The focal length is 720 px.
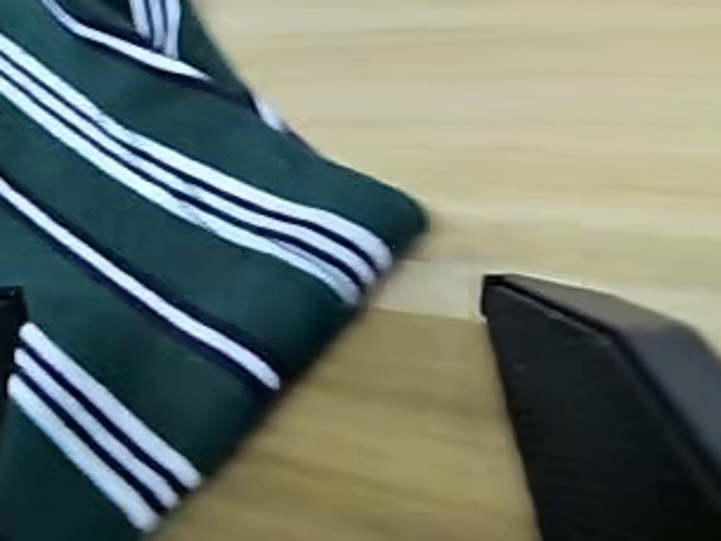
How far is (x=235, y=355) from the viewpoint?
11.7 cm

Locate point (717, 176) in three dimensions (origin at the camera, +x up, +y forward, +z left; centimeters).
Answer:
(1.5, 11.8, -5.5)

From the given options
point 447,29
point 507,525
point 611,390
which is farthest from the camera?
point 447,29

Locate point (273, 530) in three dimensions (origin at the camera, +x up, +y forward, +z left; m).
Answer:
(-0.039, 0.110, 0.013)

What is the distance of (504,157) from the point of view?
12.7cm

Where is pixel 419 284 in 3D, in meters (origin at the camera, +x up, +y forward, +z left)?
(-0.002, 0.121, -0.009)

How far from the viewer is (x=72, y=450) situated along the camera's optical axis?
114 mm

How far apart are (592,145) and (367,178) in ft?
0.124

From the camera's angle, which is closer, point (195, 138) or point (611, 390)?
point (611, 390)

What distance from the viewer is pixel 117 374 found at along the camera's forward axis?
0.118 m

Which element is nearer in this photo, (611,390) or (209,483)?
(611,390)

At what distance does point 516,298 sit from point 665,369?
0.025 meters

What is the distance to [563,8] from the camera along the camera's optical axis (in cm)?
13.8

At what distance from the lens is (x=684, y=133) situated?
0.123 metres

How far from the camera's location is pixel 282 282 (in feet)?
0.390

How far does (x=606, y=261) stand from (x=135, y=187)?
0.082 meters

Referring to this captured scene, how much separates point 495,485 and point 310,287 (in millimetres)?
40

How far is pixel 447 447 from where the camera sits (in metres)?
0.110

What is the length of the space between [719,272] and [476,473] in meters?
0.046

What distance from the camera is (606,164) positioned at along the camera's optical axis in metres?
0.123

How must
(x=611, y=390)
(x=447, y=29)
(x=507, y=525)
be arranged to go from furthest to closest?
(x=447, y=29)
(x=507, y=525)
(x=611, y=390)

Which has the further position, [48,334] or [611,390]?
[48,334]

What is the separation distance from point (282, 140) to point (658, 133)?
6.3cm
